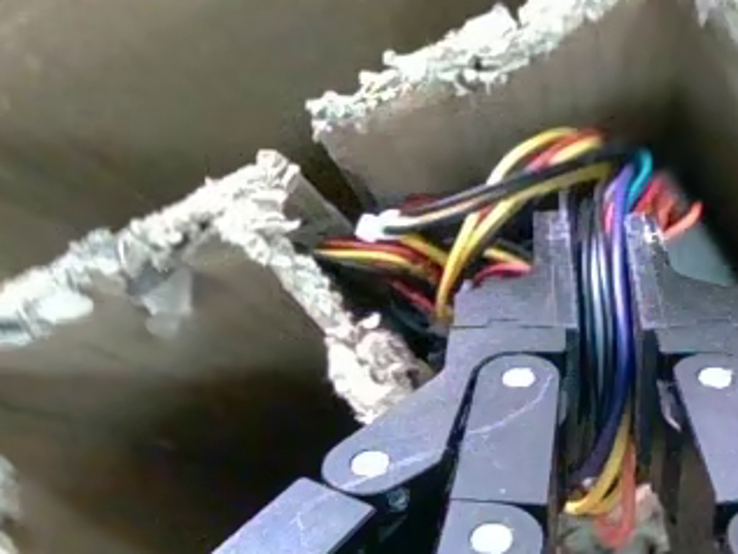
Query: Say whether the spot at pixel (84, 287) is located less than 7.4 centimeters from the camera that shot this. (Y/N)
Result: N
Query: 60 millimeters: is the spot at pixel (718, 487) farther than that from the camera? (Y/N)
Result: Y
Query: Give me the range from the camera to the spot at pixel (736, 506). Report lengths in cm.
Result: 8.8 centimeters
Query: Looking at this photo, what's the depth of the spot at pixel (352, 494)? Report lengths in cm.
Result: 9.5 centimeters
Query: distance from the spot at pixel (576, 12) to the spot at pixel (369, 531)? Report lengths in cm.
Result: 11.0 centimeters
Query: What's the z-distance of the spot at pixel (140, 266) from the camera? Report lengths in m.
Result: 0.176 meters
